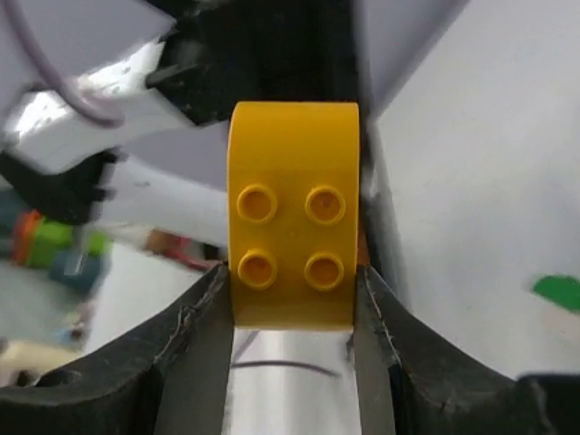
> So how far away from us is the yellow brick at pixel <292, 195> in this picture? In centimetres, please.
Roughly 13.1 cm.
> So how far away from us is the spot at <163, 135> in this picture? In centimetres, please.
Roughly 89.6 cm.
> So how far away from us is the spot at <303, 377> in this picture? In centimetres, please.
Roughly 79.5 cm.
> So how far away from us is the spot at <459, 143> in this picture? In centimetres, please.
Roughly 62.2 cm.
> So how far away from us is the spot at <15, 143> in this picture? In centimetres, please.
Roughly 50.0 cm.
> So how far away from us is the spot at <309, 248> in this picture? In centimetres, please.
Roughly 13.3 cm.
